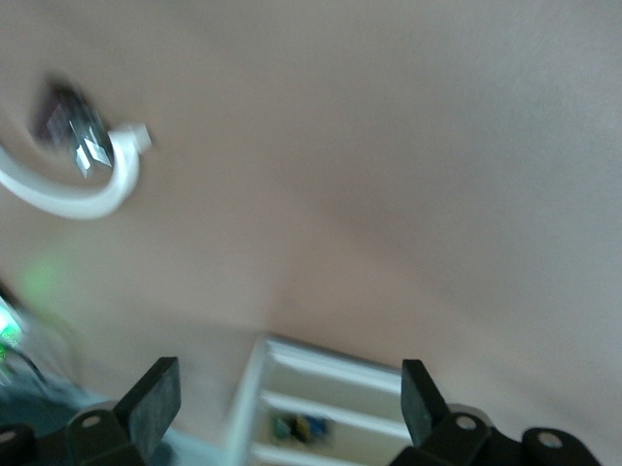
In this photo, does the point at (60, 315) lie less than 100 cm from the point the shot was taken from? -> Yes.
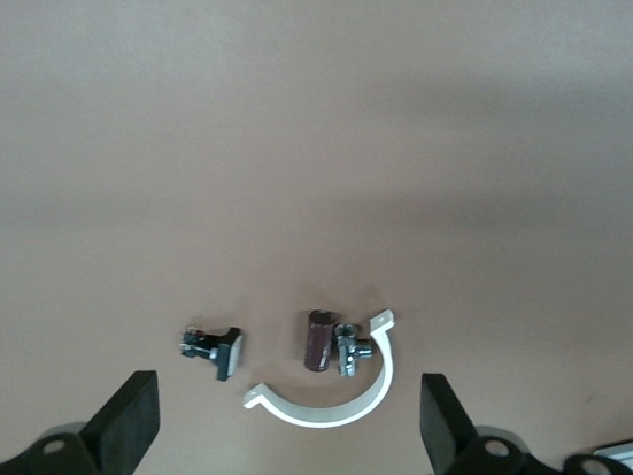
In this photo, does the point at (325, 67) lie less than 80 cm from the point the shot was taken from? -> Yes.
